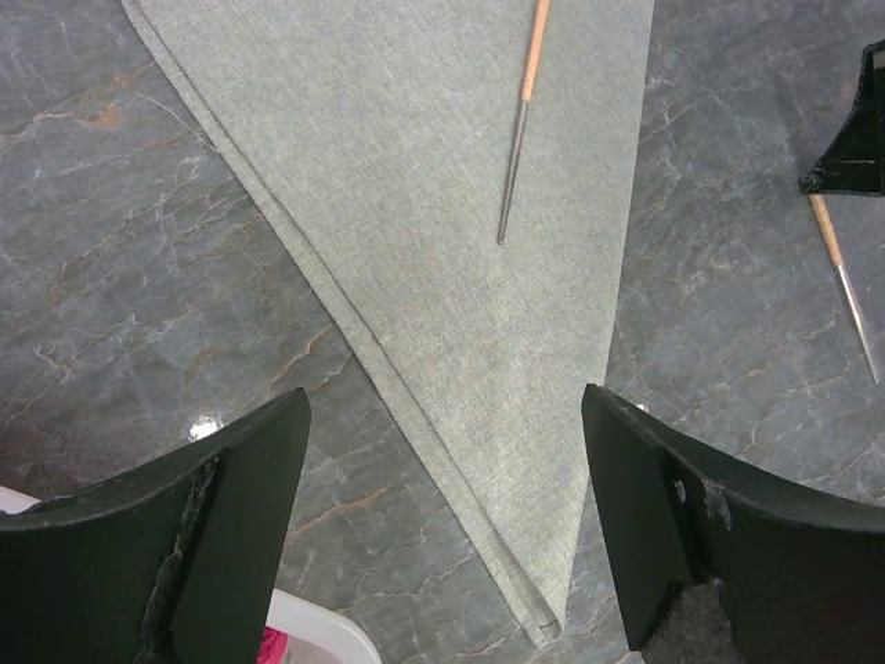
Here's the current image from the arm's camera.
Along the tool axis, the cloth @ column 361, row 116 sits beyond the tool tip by 24cm.
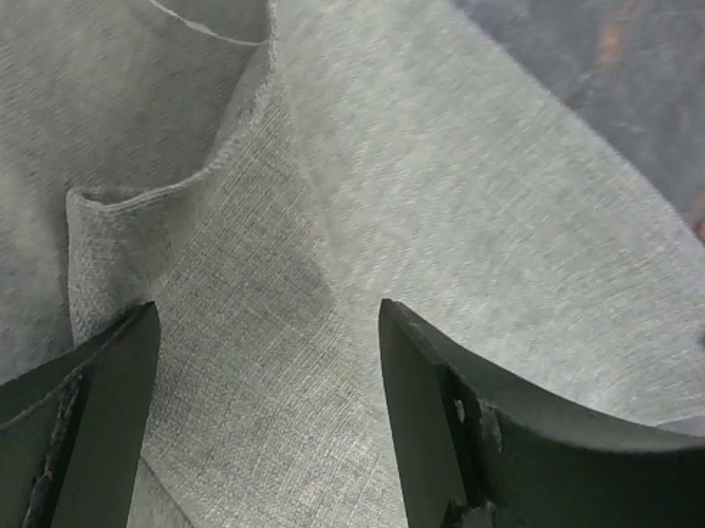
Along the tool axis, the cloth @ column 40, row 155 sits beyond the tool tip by 3cm.
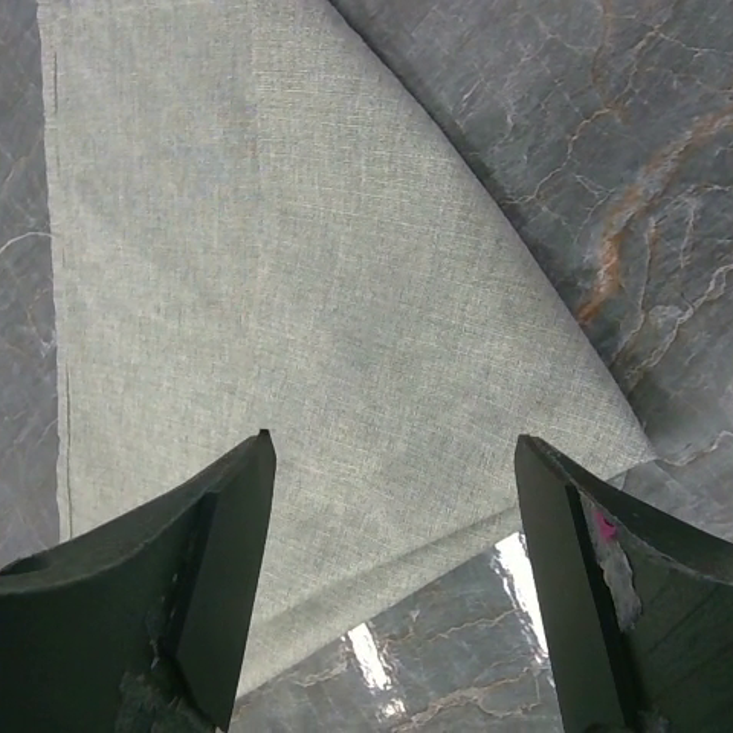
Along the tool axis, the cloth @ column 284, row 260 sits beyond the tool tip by 13cm.
